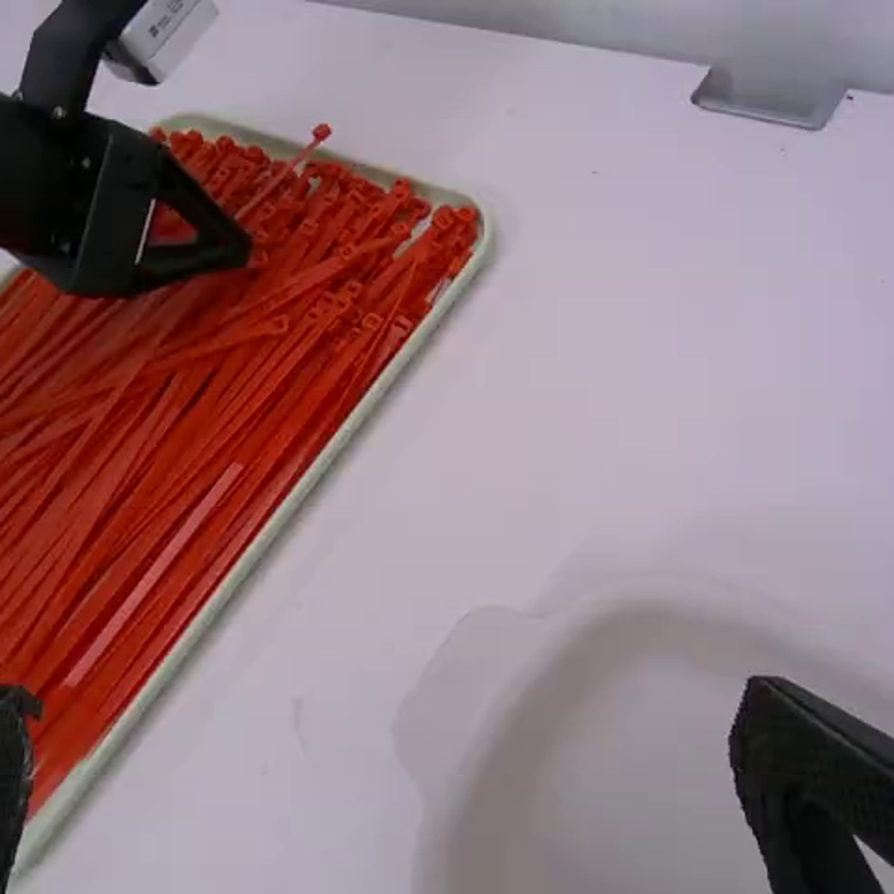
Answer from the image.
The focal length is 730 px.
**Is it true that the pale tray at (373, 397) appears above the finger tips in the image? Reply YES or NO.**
YES

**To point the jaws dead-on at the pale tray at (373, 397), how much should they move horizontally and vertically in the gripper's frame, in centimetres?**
0.6 centimetres left, then 4.6 centimetres down

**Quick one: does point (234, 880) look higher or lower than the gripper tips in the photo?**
lower

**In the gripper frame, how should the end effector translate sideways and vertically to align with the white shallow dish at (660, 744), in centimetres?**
9.0 centimetres right, then 11.7 centimetres down

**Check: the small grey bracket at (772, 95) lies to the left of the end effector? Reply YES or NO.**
NO

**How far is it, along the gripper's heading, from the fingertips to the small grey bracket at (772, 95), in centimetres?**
33.8 centimetres

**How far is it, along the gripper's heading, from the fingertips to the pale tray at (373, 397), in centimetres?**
23.3 centimetres

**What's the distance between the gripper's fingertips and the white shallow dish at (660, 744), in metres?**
0.180 metres

